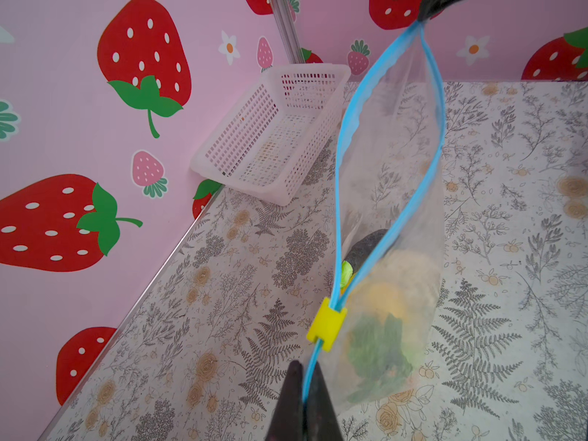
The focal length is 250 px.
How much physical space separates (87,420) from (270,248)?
17.66 inches

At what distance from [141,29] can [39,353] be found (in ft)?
1.964

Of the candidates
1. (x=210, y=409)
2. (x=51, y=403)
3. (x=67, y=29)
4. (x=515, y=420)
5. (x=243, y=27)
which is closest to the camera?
(x=515, y=420)

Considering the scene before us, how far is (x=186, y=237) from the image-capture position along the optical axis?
2.035 feet

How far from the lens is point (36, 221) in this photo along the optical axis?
43.5cm

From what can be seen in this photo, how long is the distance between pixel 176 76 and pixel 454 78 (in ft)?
2.183

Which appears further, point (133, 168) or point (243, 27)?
point (243, 27)

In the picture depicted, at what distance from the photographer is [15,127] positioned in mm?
397

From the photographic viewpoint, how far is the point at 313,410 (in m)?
0.065

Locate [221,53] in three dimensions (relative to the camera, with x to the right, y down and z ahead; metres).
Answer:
(-0.176, -0.379, 0.630)

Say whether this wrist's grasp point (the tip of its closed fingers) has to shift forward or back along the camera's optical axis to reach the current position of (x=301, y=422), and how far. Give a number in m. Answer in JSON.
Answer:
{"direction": "back", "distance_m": 0.026}

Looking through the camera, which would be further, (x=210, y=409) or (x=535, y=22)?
(x=535, y=22)

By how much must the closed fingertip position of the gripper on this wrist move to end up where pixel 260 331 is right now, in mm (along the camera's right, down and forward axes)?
(-61, 128, 337)

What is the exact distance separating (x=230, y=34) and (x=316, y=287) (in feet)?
1.998

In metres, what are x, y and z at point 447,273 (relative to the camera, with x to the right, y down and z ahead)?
(0.237, 0.078, 0.366)

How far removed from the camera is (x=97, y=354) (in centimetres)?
55.3

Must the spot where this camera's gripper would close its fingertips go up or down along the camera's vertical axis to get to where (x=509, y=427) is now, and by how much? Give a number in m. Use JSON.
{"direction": "down", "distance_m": 0.166}

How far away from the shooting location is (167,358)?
1.536ft

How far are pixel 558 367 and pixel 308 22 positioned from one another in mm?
861

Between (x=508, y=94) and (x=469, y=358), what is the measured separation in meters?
0.492

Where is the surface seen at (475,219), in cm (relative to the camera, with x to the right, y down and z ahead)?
(29.9, -0.1, 39.1)

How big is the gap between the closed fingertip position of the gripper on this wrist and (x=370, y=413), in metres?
0.305

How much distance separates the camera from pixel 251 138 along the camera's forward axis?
2.264 ft

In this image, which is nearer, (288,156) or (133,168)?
(133,168)

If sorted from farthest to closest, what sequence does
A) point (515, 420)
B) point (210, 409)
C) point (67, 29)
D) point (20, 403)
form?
point (20, 403)
point (67, 29)
point (210, 409)
point (515, 420)

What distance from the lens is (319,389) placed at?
0.073 m

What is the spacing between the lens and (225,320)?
46.4cm
